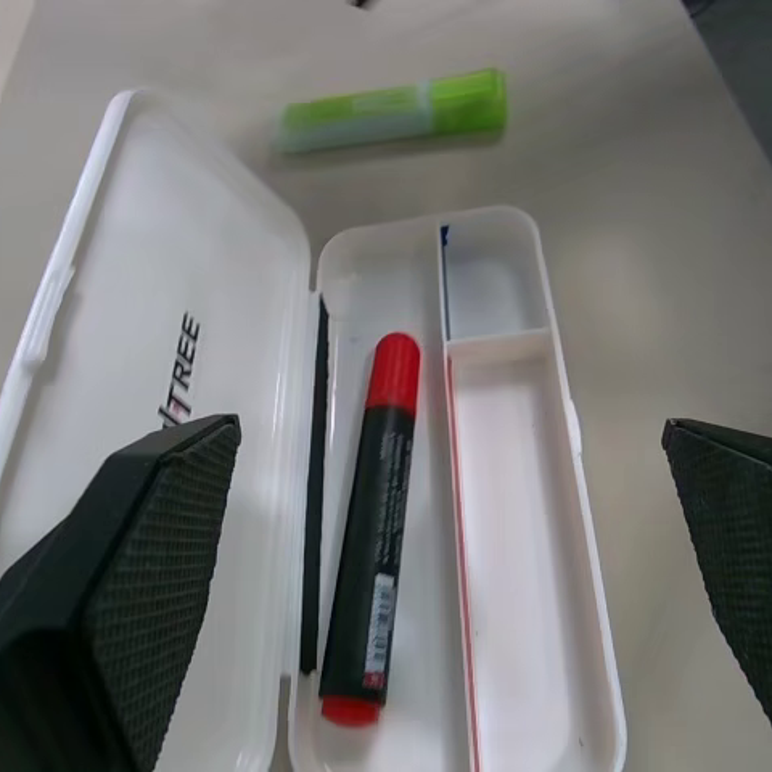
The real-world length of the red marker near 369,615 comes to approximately 11.7 centimeters.
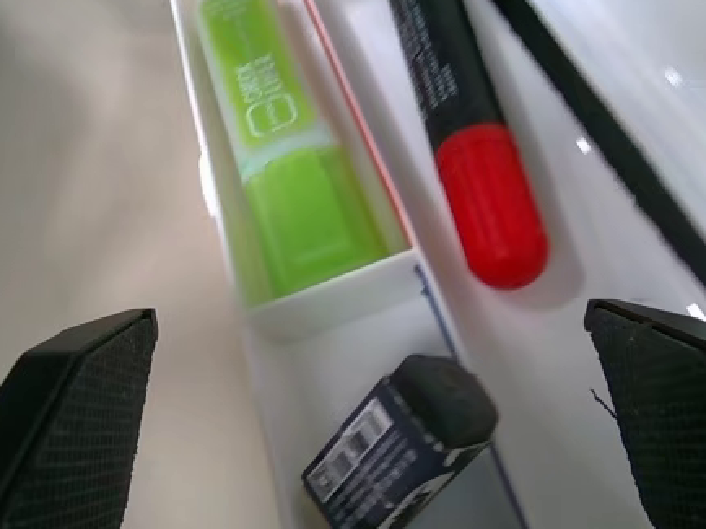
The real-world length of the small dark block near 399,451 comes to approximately 3.3 centimeters.
